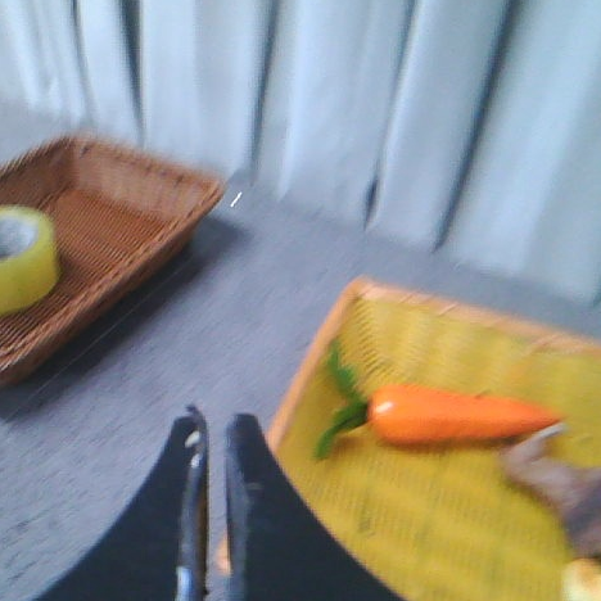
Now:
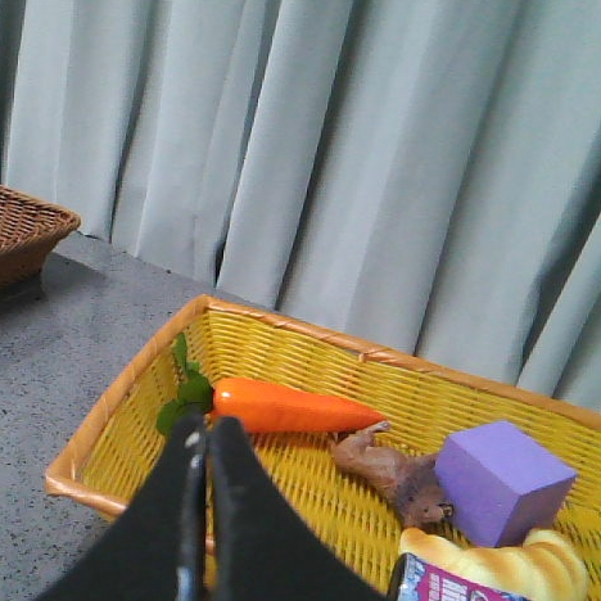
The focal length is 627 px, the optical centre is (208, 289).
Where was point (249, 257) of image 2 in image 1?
[407, 197]
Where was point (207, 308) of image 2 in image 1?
[362, 300]
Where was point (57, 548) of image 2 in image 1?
hidden
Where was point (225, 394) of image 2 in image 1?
[382, 407]
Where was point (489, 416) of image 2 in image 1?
out of view
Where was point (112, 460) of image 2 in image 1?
hidden
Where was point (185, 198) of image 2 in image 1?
[330, 140]
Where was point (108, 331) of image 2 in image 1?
[262, 311]
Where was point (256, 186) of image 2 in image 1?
[411, 123]
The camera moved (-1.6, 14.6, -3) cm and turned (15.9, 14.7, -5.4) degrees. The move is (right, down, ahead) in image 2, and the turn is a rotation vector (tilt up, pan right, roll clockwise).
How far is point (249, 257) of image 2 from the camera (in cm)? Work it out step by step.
Match in image 1: (407, 197)
Lens distortion: small
With the camera's turn undone = (407, 197) rotated by (-15.9, -14.7, 5.4) degrees = (239, 384)
Shift in y = 384 − 257 = 127 px
Pixels from centre = 384 − 289 = 95 px
Depth = (focal length × move down − pixels from centre × move ahead) ÷ shift = (627 × 14.6 − 95 × (-3)) ÷ 127 = (9154.2 − (-285)) ÷ 127 = 9439.2 ÷ 127 = 74.3 cm
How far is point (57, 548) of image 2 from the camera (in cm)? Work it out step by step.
Match in image 1: hidden, so can't triangulate
Depth ≈ 36.2 cm
